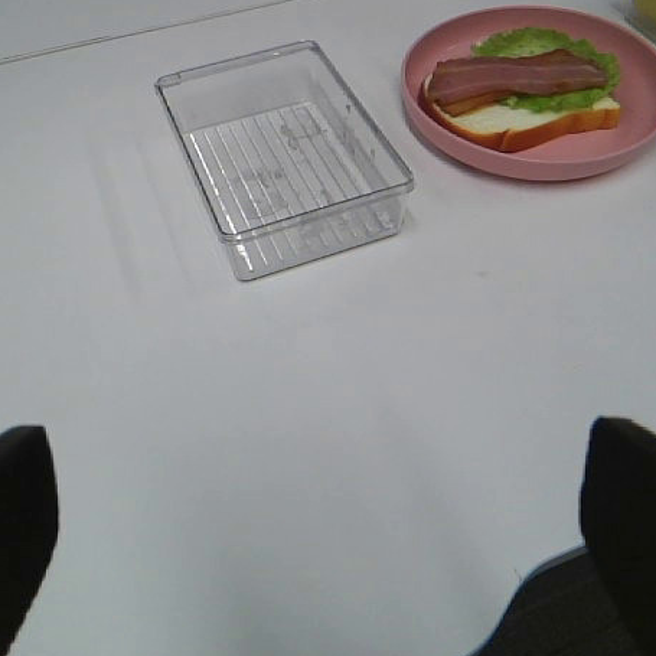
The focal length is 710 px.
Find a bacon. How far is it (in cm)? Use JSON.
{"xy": [479, 78], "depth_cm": 55.7}
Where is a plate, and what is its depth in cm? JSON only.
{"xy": [577, 156], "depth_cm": 54.0}
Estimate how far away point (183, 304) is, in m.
0.47
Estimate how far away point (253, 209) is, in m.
0.52
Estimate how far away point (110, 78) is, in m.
0.64
